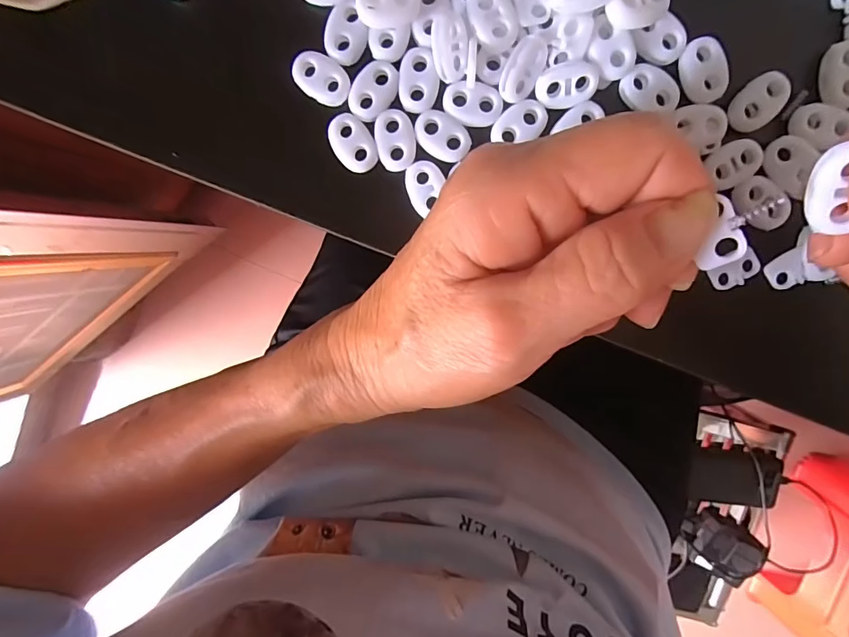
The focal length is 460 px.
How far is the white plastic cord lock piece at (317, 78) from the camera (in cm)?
17.3
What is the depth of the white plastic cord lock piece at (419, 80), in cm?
17.1
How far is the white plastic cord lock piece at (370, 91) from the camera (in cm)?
17.3
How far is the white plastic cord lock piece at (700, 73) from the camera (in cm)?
16.8
